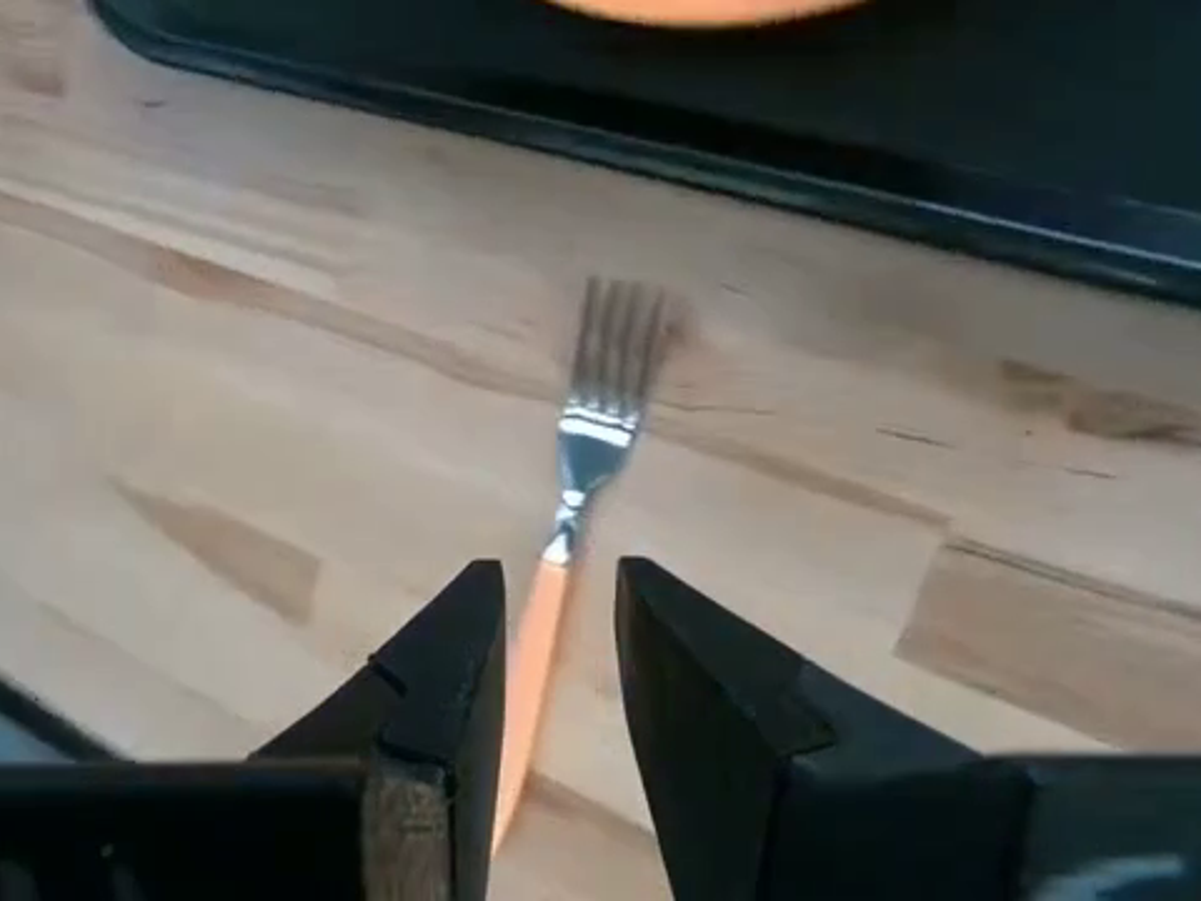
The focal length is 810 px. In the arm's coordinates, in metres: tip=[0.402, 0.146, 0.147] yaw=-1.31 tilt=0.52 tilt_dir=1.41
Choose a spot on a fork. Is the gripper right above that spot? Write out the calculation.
Fork: at (616, 339)
Where the gripper would land: (761, 446)
Error right in the picture ≈ -0.045 m
Error up in the picture ≈ 0.031 m
Picture right, in the arm's axes = (cos(yaw), sin(yaw)) = (cos(-1.31), sin(-1.31)) = (0.258, -0.966)
Picture up, in the arm's axes = (-sin(yaw), cos(yaw)) = (0.966, 0.258)
Move = error right × picture right + error up × picture up = -0.045 × (0.258, -0.966) + 0.031 × (0.966, 0.258) = (0.018, 0.051) m
Target = tip + move = (0.402, 0.146) + (0.018, 0.051) = (0.420, 0.197) m
Length of the move = √(0.018² + 0.051²) = 0.054 m
Lined up (within 0.02 m)? 0.054 ≥ 0.02, so no
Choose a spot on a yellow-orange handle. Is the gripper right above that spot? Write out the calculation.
Yellow-orange handle: at (534, 639)
Where the gripper would land: (761, 446)
Error right in the picture ≈ -0.067 m
Error up in the picture ≈ -0.068 m
Picture right, in the arm's axes = (cos(yaw), sin(yaw)) = (cos(-1.31), sin(-1.31)) = (0.258, -0.966)
Picture up, in the arm's axes = (-sin(yaw), cos(yaw)) = (0.966, 0.258)
Move = error right × picture right + error up × picture up = -0.067 × (0.258, -0.966) + (-0.068) × (0.966, 0.258) = (-0.083, 0.047) m
Target = tip + move = (0.402, 0.146) + (-0.083, 0.047) = (0.319, 0.193) m
Length of the move = √((-0.083)² + 0.047²) = 0.095 m
Lined up (within 0.02 m)? 0.095 ≥ 0.02, so no
